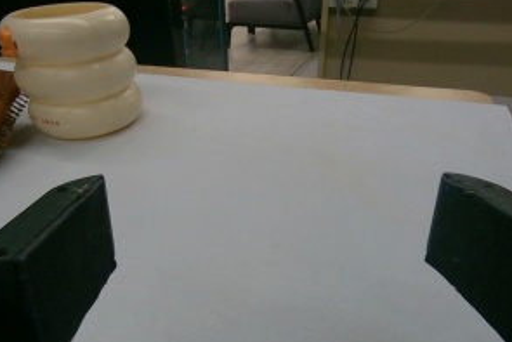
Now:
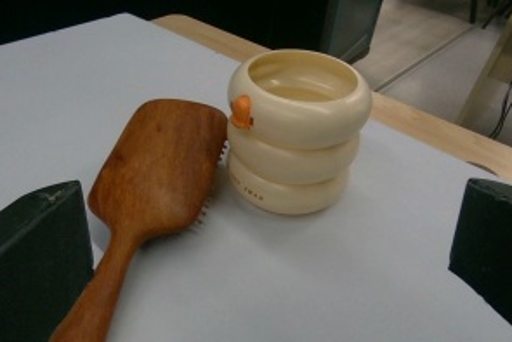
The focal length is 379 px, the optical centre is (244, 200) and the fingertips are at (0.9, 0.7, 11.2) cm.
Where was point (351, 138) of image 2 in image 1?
[121, 48]
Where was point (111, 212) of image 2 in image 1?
out of view
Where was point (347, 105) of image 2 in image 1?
[100, 15]
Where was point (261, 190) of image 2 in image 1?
[55, 116]
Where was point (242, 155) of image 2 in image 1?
[30, 91]
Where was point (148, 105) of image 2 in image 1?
out of view
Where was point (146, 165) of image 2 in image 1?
out of view
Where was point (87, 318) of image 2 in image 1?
out of view
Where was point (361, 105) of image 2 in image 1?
[116, 17]
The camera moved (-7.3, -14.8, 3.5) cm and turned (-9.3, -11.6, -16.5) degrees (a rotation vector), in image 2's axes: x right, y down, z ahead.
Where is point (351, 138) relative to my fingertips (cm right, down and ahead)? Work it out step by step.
Same point in image 1: (121, 48)
Lens distortion: small
Corrected for the turn = (121, 48) rotated by (9.3, 11.6, 16.5) degrees = (253, -42)
Parallax in y = -42 - 138 = -180 px
Pixels from centre = -42 - 200 = -242 px
Depth = (focal length * move down - pixels from centre * move ahead) / parallax = (379 * (-14.8) - (-242) * 3.5) / (-180) = (-5609.2 - (-847)) / (-180) = -4762.2 / (-180) = 26.5 cm
Right of the camera = (x - centre x) * depth / focal length = (351 - 244) * 26.5 / 379 = 7.5 cm
Down from the camera = (y - centre y) * depth / focal length = (138 - 200) * 26.5 / 379 = -4.3 cm
Offset = (right, down, depth) - fingertips = (7.5, -4.3, 26.5) - (0.9, 0.7, 11.2) = (6.6, -5.0, 15.3) cm
Would the fingertips close on that exact spot? no
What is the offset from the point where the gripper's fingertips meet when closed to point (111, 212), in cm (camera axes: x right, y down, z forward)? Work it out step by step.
Same point in image 1: out of view, so can't triangulate
Depth ~ 25.4 cm
Right of the camera = (x - centre x) * depth / focal length = (111 - 244) * 25.4 / 379 = -8.9 cm
Down from the camera = (y - centre y) * depth / focal length = (212 - 200) * 25.4 / 379 = 0.8 cm
Offset = (right, down, depth) - fingertips = (-8.9, 0.8, 25.4) - (0.9, 0.7, 11.2) = (-9.8, 0.1, 14.2) cm
Would the fingertips close on that exact spot? no
